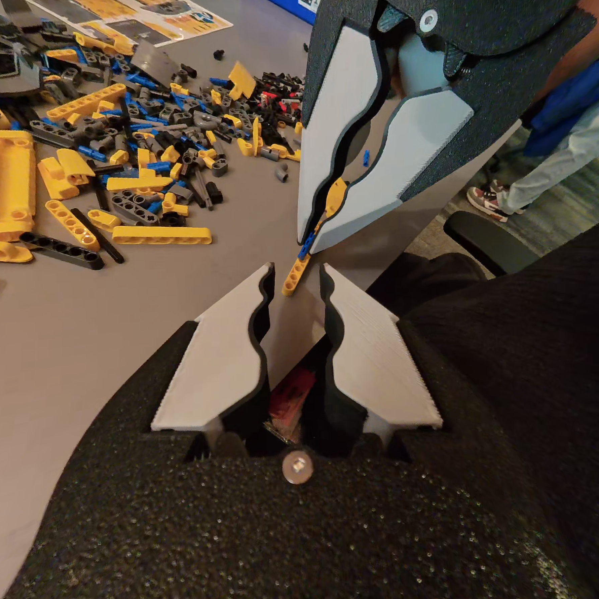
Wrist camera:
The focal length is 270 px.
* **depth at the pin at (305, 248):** 0.173 meters.
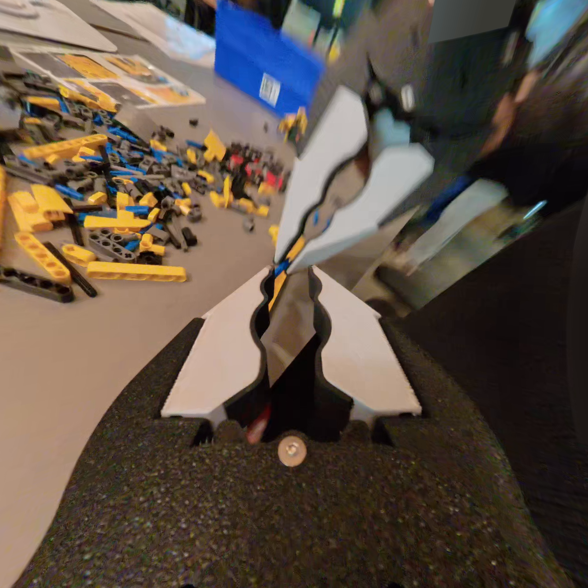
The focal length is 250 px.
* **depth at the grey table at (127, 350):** 0.136 meters.
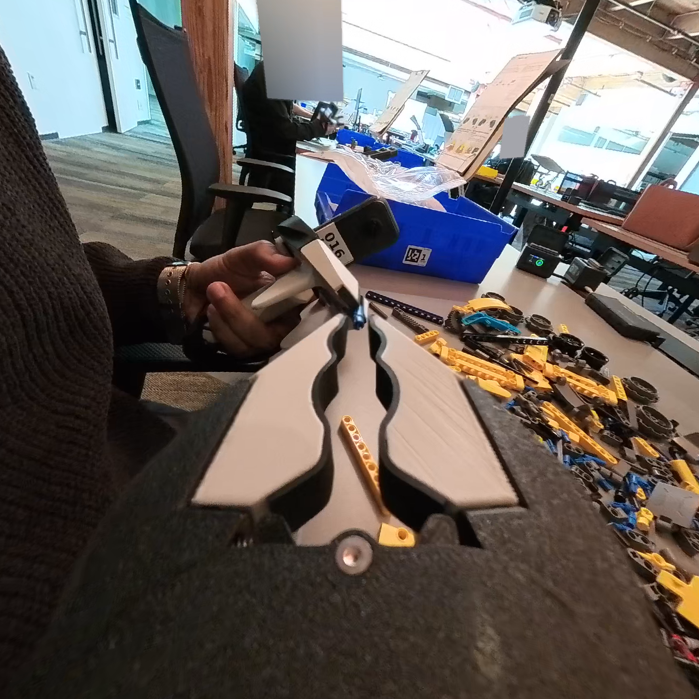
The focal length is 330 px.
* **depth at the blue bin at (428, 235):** 0.484 meters.
